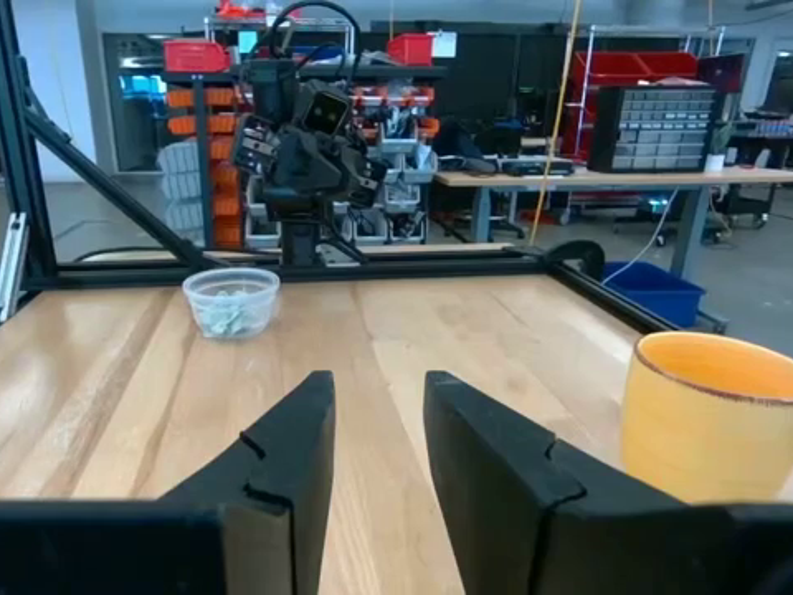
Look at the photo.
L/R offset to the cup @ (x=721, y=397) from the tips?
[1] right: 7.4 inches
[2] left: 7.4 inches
1
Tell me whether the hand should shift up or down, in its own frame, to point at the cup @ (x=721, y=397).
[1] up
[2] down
2
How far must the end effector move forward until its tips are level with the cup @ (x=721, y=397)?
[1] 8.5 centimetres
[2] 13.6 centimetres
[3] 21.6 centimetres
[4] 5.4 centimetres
2
